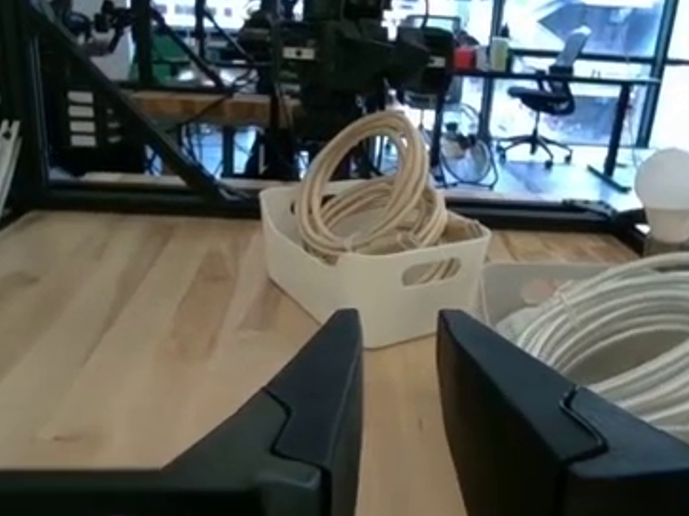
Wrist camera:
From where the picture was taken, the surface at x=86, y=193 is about 29.8 inches away.
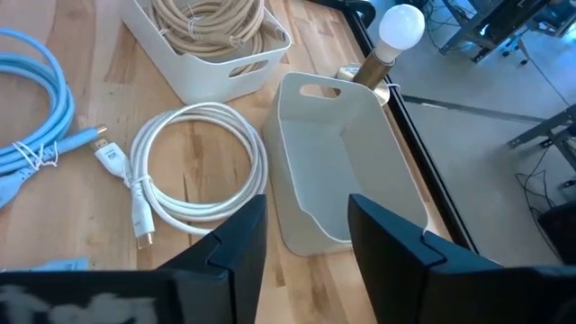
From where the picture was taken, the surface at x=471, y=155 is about 89.1 inches away.
